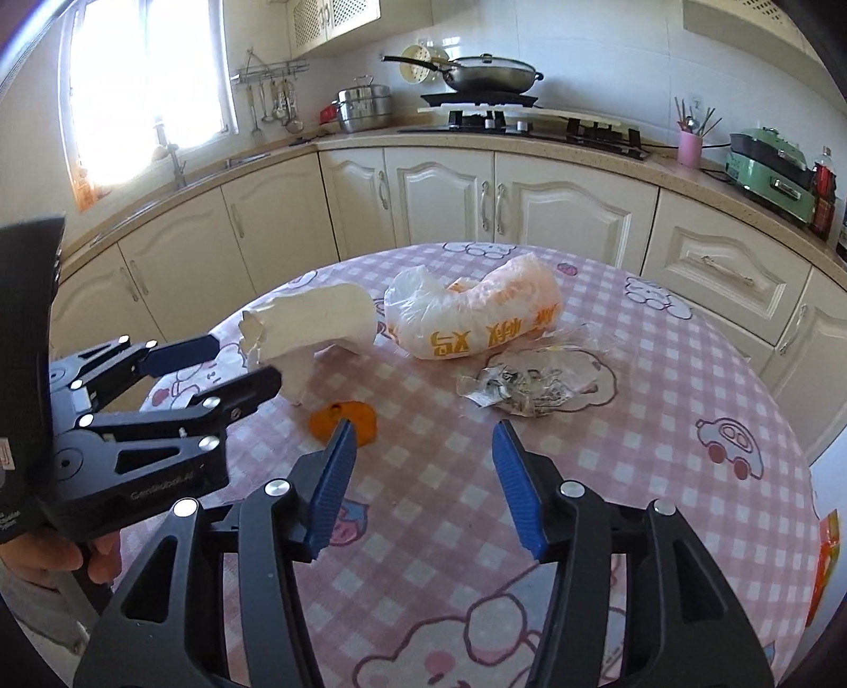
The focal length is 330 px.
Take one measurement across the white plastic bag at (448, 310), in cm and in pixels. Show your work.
Physical size ≈ 12.3 cm
Opposite edges: (386, 318), (561, 297)
Apparent size = √((561 - 386)² + (318 - 297)²) = 176 px
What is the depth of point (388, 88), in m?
1.216
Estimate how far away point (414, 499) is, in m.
0.153
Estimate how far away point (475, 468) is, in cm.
16.4
